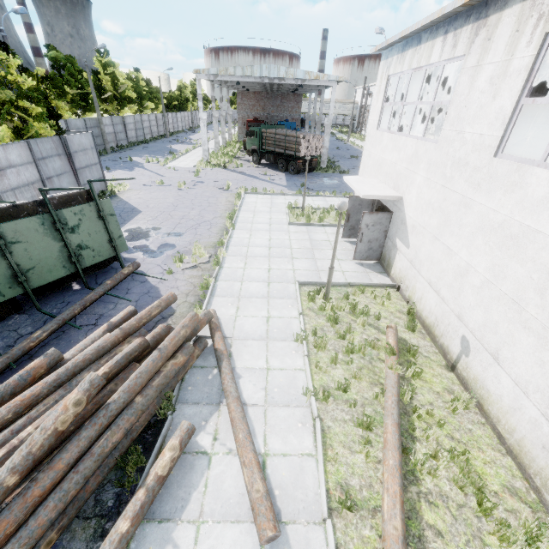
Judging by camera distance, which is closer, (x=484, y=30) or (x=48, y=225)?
(x=484, y=30)

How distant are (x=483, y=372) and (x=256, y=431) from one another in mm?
5148

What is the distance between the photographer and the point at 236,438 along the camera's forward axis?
5.21 m

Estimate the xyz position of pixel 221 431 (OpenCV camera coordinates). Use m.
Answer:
(-1.07, 3.19, 5.56)

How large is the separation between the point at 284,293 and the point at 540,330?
6.57 m

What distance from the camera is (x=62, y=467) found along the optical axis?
4.23 m

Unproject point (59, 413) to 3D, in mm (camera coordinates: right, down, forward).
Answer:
(-3471, 2251, 4434)

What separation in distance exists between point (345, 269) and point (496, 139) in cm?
637

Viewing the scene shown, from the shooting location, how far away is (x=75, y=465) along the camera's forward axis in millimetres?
4375

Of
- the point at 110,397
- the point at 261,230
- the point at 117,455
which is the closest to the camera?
the point at 117,455

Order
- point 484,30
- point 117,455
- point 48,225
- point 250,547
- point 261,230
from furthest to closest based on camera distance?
point 261,230 > point 48,225 > point 484,30 > point 117,455 > point 250,547

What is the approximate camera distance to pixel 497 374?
5.72 m

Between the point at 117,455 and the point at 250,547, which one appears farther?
the point at 117,455

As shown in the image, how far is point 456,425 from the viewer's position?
5887 mm

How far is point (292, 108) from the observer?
149 ft

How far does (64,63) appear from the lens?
3092 centimetres

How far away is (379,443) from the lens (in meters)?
5.49

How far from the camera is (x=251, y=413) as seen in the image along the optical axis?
5.91m

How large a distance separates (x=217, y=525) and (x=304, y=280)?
7588 millimetres

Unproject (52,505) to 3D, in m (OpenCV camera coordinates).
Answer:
(-3.18, 3.32, 3.94)

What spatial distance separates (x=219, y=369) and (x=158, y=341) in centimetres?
172

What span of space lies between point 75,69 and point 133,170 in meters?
18.8

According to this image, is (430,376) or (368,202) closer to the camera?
(430,376)
